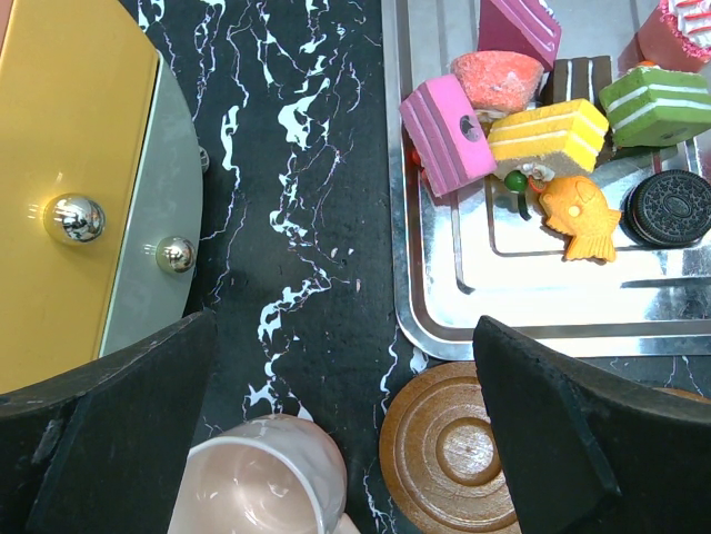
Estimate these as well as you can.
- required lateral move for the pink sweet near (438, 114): right
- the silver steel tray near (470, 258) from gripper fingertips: 164mm
